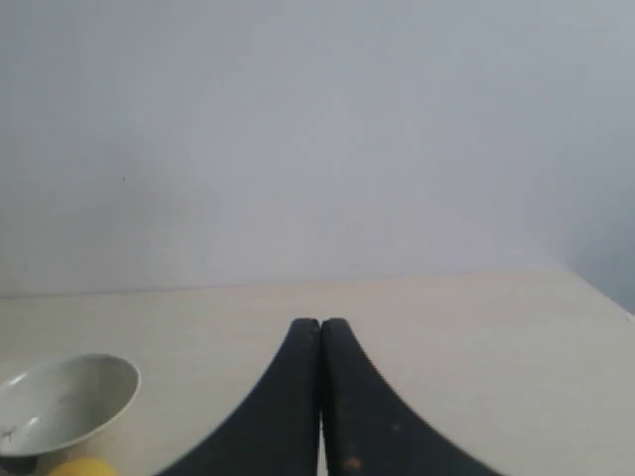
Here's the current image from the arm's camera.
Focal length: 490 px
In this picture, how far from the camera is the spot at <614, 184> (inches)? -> 27.2 inches
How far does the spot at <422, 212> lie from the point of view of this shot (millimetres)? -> 689 millimetres
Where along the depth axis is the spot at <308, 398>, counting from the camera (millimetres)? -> 82 millimetres
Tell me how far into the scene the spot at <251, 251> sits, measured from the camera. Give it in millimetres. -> 697 millimetres
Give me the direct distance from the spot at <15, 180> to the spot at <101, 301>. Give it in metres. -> 0.194 metres
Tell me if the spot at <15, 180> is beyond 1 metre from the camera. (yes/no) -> No
